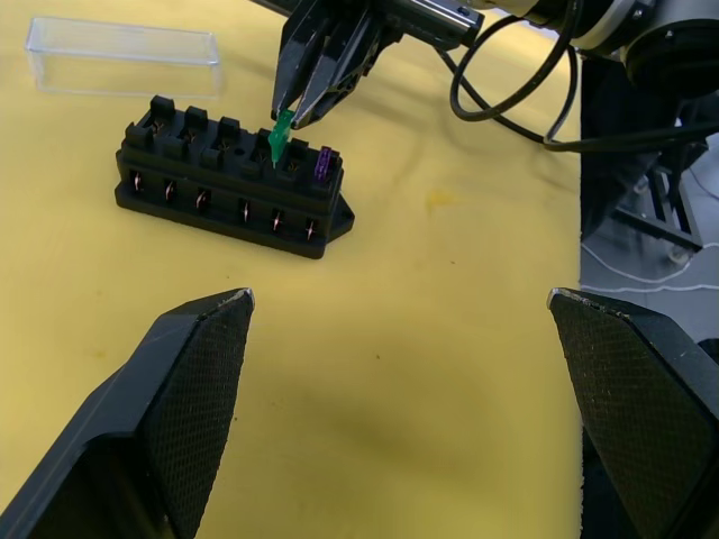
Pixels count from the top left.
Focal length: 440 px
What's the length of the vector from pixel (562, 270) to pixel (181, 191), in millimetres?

200 mm

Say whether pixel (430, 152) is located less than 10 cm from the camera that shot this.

no

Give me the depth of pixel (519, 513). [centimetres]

15.5 cm

